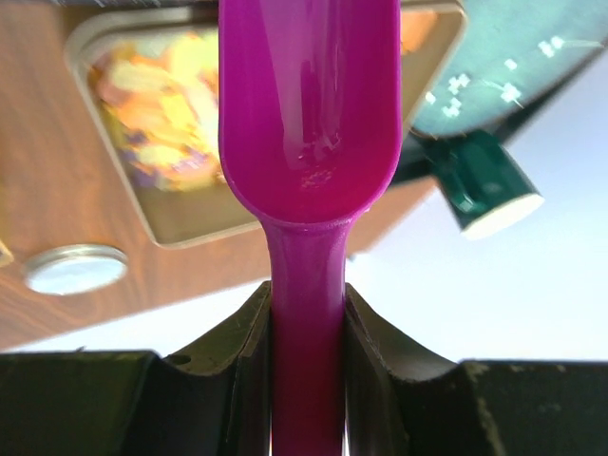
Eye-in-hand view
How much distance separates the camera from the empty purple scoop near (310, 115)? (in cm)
Roughly 10.5 centimetres.
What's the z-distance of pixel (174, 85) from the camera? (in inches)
Roughly 8.3 inches.
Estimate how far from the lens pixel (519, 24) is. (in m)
Roughly 0.281 metres.
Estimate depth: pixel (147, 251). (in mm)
Roughly 412 millimetres.
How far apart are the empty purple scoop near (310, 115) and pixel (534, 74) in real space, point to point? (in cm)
Roughly 33.5 centimetres.
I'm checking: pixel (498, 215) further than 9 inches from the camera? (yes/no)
Yes.
